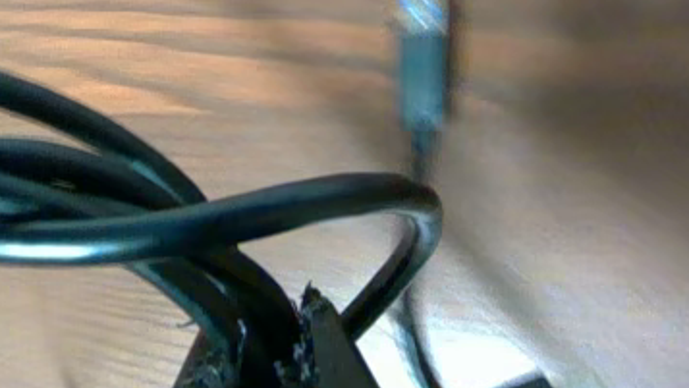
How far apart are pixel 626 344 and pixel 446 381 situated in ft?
0.153

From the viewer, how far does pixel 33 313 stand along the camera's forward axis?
0.246 metres

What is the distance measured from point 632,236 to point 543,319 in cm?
3.1

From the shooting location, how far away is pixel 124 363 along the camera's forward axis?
0.748 feet

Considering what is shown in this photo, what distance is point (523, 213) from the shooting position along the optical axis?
0.179 metres

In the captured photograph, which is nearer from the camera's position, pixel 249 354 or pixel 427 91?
pixel 249 354

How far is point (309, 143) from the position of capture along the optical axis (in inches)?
7.97

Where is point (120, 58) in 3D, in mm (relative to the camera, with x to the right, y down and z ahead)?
(-88, -53, 233)

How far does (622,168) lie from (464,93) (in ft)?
0.147

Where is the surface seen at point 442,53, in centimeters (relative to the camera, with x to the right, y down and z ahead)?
(2.8, -4.2, 18.8)

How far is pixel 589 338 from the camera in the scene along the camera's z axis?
6.81 inches

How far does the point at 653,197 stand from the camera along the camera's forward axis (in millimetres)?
168

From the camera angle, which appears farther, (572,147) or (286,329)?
(572,147)

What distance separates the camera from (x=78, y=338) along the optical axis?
237 millimetres

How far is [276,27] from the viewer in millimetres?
208

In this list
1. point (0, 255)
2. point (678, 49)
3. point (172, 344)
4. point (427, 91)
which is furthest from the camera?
point (172, 344)

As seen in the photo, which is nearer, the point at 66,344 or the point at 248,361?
the point at 248,361

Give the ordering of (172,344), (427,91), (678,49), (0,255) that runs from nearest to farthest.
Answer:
(0,255) → (678,49) → (427,91) → (172,344)

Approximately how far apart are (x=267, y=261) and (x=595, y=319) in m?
0.095

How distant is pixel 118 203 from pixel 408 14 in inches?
5.04

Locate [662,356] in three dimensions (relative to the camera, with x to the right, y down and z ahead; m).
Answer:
(0.076, 0.038, 0.167)

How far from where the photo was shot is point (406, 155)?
191 mm
